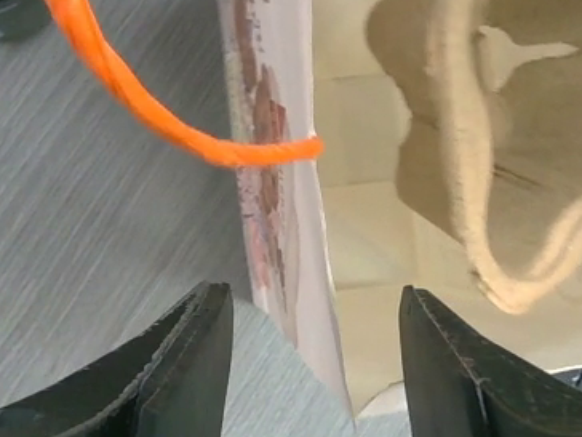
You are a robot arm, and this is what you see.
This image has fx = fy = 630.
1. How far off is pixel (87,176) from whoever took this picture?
~38.6 centimeters
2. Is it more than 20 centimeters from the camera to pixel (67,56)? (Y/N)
Y
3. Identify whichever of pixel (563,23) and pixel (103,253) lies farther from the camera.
pixel (103,253)
